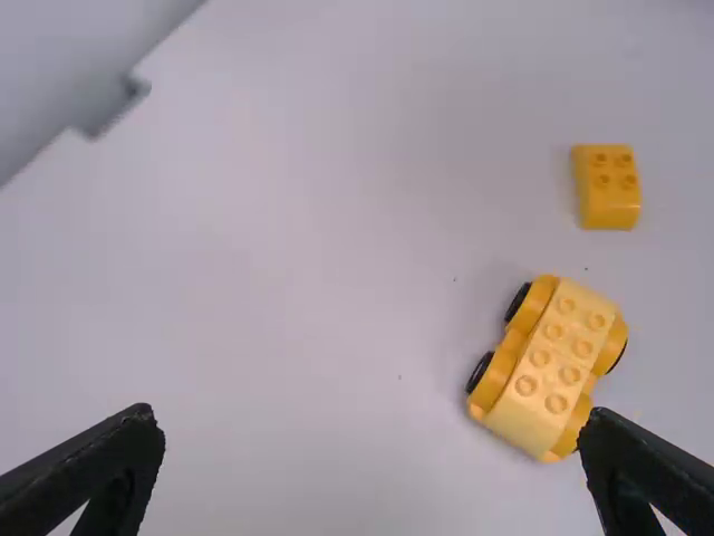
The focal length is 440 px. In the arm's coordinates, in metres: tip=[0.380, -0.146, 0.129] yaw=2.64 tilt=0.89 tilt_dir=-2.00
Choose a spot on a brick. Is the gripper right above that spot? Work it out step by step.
Brick: pixel (608, 188)
Going straight down, the gripper lands at: (395, 454)
Error right in the image ~ 0.141 m
Error up in the image ~ 0.154 m
Image right, in the arm's axes = (cos(yaw), sin(yaw)) = (cos(2.64), sin(2.64)) = (-0.877, 0.481)
Image up, in the arm's axes = (-sin(yaw), cos(yaw)) = (-0.481, -0.877)
Move = error right * image right + error up * image up = 0.141 * (-0.877, 0.481) + 0.154 * (-0.481, -0.877) = (-0.198, -0.067) m
Target = tip + move = (0.380, -0.146) + (-0.198, -0.067) = (0.182, -0.213) m
Distance to move = sqrt((-0.198)**2 + (-0.067)**2) = 0.209 m
Lined up (within 0.02 m)? 0.209 >= 0.02, so no
